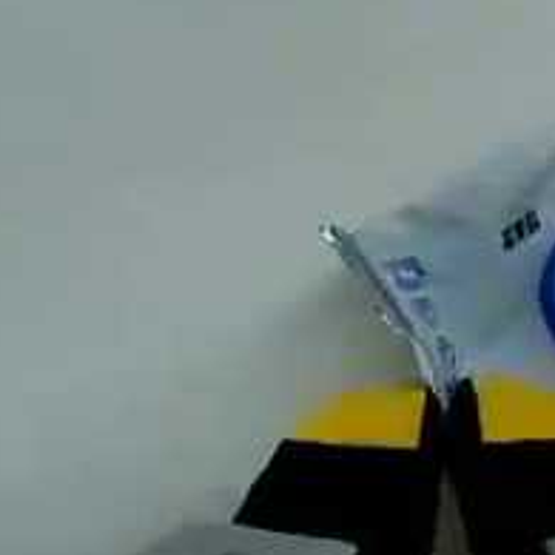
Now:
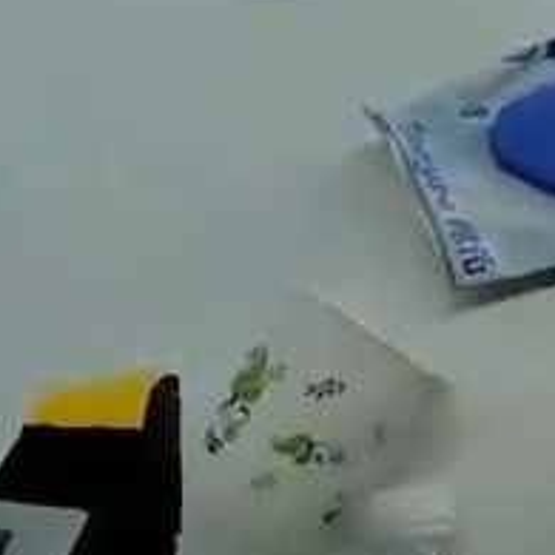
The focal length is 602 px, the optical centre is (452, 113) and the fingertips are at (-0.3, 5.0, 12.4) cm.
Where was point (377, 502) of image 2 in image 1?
out of view
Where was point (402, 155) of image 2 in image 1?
[400, 328]
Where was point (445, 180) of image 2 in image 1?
[472, 382]
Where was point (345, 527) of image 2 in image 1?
out of view
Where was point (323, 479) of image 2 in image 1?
out of view
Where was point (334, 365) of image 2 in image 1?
out of view
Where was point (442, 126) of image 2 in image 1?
[466, 268]
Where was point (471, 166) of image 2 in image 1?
[513, 352]
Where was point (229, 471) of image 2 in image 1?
out of view
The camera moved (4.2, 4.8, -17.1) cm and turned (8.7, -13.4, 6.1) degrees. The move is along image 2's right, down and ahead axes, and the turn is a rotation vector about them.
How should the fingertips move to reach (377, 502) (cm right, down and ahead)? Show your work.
Match in image 1: out of view, so can't triangulate
Depth by eye ~ 16.2 cm
Right of the camera ~ -2.4 cm
Down from the camera ~ 12.4 cm
From the fingertips = (right, down, depth) - fingertips = (-2.4, 12.4, 16.2) - (-0.3, 5.0, 12.4) = (-2.1, 7.4, 3.8) cm
Between the fingers? no
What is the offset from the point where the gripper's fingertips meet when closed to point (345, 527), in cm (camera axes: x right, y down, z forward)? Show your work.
Match in image 1: out of view, so can't triangulate
Depth by eye ~ 16.2 cm
Right of the camera ~ -3.5 cm
Down from the camera ~ 13.7 cm
From the fingertips = (right, down, depth) - fingertips = (-3.5, 13.7, 16.2) - (-0.3, 5.0, 12.4) = (-3.2, 8.7, 3.8) cm
Between the fingers? no
